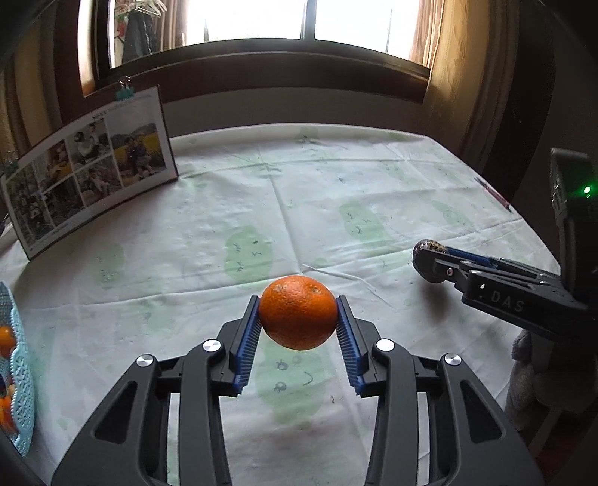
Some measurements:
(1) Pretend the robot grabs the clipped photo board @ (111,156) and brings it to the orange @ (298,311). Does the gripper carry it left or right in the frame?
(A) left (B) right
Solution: (B) right
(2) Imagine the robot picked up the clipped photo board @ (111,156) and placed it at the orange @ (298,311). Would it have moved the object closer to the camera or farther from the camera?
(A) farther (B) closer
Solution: (B) closer
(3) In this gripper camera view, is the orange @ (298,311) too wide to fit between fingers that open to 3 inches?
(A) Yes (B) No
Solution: (B) No
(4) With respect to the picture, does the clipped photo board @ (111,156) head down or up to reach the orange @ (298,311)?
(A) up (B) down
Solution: (B) down
